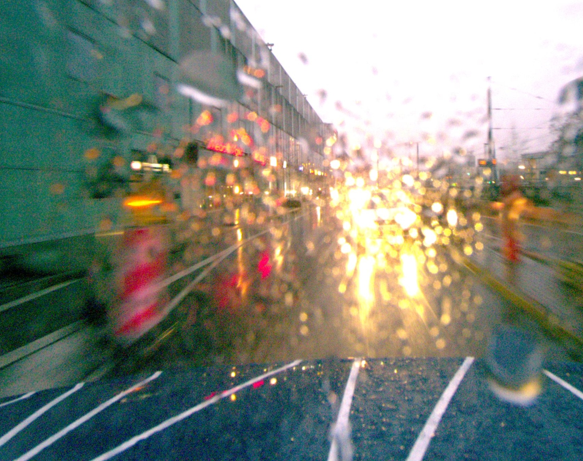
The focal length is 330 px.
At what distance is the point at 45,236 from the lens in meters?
13.5

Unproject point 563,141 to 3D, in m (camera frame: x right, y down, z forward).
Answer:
(51.58, -16.34, 52.65)

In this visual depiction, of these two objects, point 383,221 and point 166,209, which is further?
point 166,209

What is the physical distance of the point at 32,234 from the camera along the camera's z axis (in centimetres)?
1307

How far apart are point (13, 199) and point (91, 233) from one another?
318 centimetres

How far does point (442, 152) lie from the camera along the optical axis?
122ft

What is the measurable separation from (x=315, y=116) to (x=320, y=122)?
20.4 ft

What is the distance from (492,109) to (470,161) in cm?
623

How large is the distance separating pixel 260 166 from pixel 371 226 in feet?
84.2

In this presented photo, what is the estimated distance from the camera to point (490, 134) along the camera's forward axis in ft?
74.2

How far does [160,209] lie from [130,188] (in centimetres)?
412

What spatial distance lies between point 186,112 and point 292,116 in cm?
2869

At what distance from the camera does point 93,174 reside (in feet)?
49.9

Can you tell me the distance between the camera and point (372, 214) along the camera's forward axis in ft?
35.5

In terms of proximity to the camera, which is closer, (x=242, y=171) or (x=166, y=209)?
(x=166, y=209)

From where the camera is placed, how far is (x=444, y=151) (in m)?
37.1

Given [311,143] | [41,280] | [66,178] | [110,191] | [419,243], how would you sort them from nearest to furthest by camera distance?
[41,280] < [419,243] < [66,178] < [110,191] < [311,143]

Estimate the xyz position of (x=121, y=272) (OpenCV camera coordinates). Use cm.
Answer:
(-163, 39, 384)

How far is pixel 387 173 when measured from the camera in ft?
32.4

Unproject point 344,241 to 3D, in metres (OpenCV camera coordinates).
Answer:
(1.86, 0.38, 11.05)

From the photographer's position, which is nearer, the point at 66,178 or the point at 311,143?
the point at 66,178

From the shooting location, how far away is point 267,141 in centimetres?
3652

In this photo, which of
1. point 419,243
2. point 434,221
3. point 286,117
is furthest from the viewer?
point 286,117
